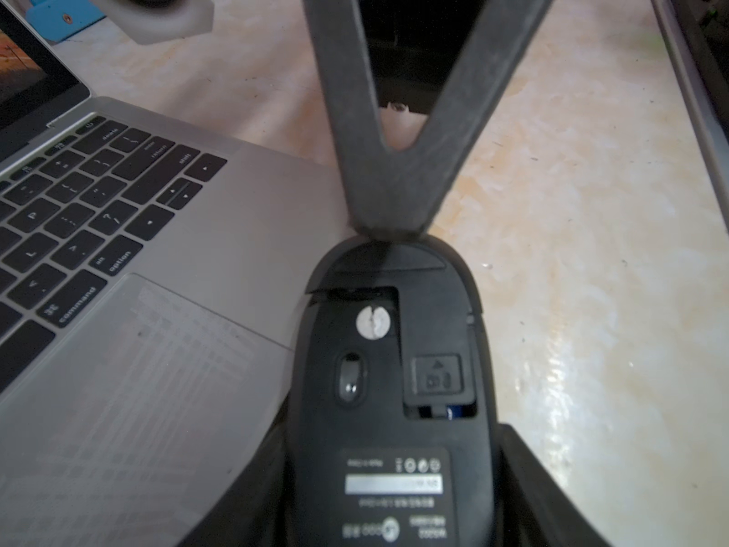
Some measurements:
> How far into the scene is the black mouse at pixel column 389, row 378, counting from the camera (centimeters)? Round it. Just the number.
9
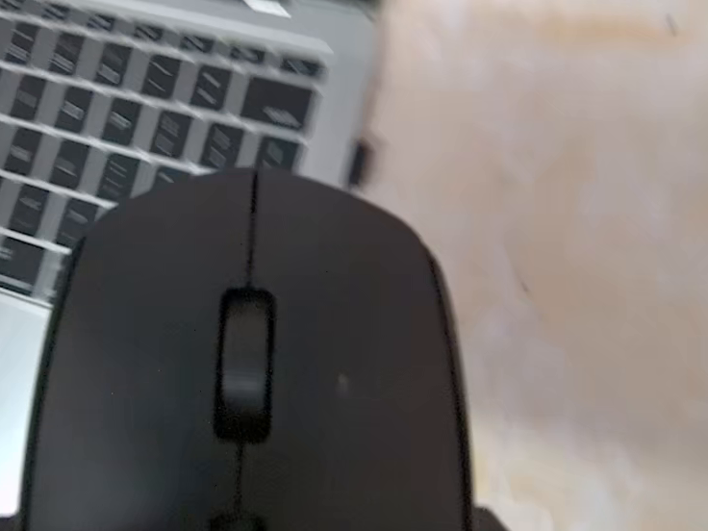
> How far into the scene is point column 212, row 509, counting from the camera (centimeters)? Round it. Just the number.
8
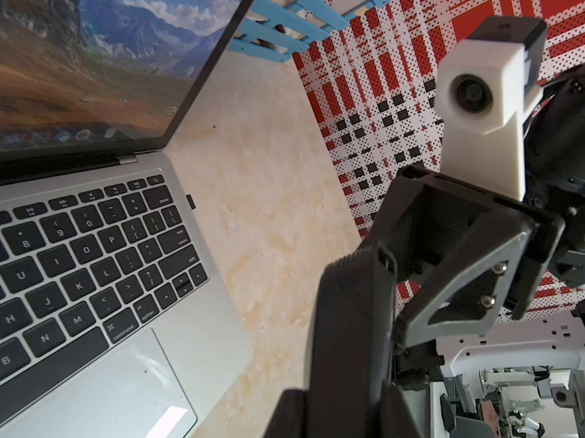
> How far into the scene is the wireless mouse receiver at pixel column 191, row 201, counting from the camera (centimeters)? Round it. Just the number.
33
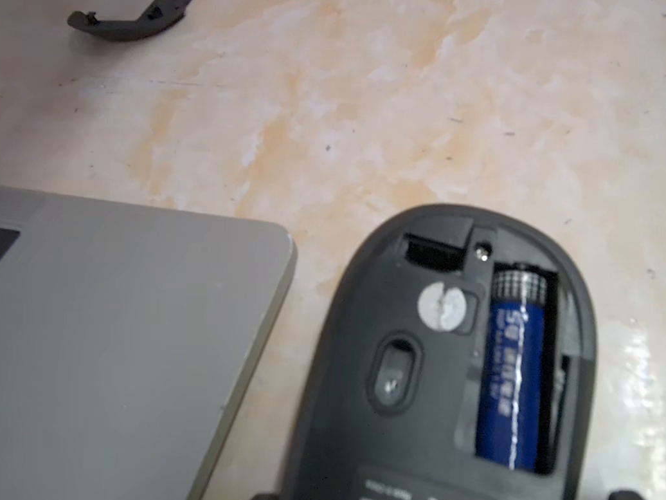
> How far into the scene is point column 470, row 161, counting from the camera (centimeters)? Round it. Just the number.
15
